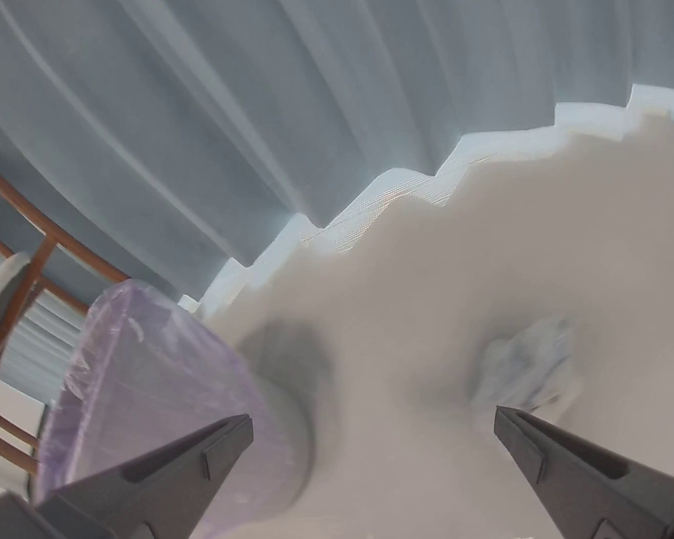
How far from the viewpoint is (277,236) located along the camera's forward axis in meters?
0.590

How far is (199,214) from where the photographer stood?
1.554 feet

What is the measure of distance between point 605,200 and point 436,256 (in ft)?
0.863

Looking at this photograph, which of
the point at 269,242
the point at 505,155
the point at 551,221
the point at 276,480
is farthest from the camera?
the point at 269,242

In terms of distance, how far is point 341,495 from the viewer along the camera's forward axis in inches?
8.90

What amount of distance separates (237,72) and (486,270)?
0.440 meters

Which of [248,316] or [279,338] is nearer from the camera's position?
[279,338]

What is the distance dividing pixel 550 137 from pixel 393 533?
2.121 feet

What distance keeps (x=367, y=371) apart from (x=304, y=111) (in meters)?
0.403

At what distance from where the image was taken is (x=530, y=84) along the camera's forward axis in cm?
31.7

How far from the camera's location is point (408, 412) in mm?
248

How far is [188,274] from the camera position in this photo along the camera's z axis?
608 mm

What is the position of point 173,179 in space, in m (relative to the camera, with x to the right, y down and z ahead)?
(-0.291, -0.159, 0.428)

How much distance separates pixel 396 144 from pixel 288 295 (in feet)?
1.099

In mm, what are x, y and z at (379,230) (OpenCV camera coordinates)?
(75, -69, 462)

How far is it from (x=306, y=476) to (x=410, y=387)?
0.161 meters

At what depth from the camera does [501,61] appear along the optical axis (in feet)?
1.006

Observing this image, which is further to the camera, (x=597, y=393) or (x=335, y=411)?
(x=335, y=411)

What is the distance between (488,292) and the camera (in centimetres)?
27.9

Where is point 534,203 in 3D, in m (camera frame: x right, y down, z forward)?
(0.282, -0.102, 0.315)

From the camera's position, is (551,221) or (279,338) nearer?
(551,221)

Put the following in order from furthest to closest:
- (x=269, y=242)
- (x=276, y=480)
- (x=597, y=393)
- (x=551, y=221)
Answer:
(x=269, y=242) → (x=551, y=221) → (x=276, y=480) → (x=597, y=393)

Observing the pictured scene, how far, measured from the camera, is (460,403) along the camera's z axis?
0.736 ft
